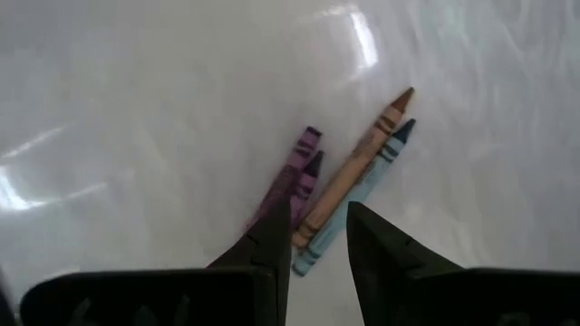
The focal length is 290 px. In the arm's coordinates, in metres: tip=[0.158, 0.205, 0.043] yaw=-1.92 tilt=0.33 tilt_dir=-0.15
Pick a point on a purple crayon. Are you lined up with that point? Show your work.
Purple crayon: pixel (303, 189)
Spot straight below the gripper: (320, 203)
Offset right in the picture ≈ -0.007 m
Offset up in the picture ≈ 0.006 m
Picture right, in the arm's axes = (cos(yaw), sin(yaw)) = (cos(-1.92), sin(-1.92)) = (-0.342, -0.940)
Picture up, in the arm's axes = (-sin(yaw), cos(yaw)) = (0.940, -0.342)
Move = offset right × picture right + offset up × picture up = -0.007 × (-0.342, -0.940) + 0.006 × (0.940, -0.342) = (0.008, 0.005) m
Target = tip + move = (0.158, 0.205) + (0.008, 0.005) = (0.166, 0.210) m
Distance to move = √(0.008² + 0.005²) = 0.009 m
Lined up (within 0.02 m)? 0.009 < 0.02, so yes
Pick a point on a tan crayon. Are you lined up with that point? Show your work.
Tan crayon: pixel (379, 132)
Spot straight below the gripper: (320, 203)
Offset right in the picture ≈ 0.027 m
Offset up in the picture ≈ 0.032 m
Picture right, in the arm's axes = (cos(yaw), sin(yaw)) = (cos(-1.92), sin(-1.92)) = (-0.342, -0.940)
Picture up, in the arm's axes = (-sin(yaw), cos(yaw)) = (0.940, -0.342)
Move = offset right × picture right + offset up × picture up = 0.027 × (-0.342, -0.940) + 0.032 × (0.940, -0.342) = (0.021, -0.036) m
Target = tip + move = (0.158, 0.205) + (0.021, -0.036) = (0.179, 0.169) m
Distance to move = √(0.021² + (-0.036)²) = 0.042 m
Lined up (within 0.02 m)? 0.042 ≥ 0.02, so no
